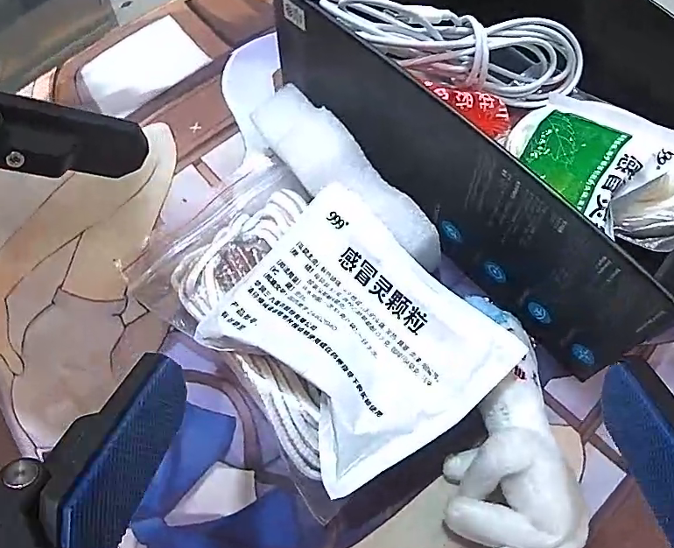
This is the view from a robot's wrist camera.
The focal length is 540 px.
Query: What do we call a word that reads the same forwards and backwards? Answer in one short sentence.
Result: It is called a palindrome.
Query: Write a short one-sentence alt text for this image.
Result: Assorted packets and cords lie in and around a black box, seen between the jaws of a gripper.
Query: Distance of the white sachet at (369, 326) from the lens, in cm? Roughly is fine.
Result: Roughly 16 cm.
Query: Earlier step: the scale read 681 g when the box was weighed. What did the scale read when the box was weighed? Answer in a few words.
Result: 681 g
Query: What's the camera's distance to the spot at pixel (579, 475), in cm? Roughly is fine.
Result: Roughly 17 cm.
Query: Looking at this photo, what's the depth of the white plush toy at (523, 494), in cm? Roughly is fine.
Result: Roughly 14 cm.
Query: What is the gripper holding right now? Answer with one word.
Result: Nothing
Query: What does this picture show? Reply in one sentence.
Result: A white packet with Chinese print lies on a bagged white cord, beside a white figure and an open black box of assorted items, on a surface with a colourful illustration.
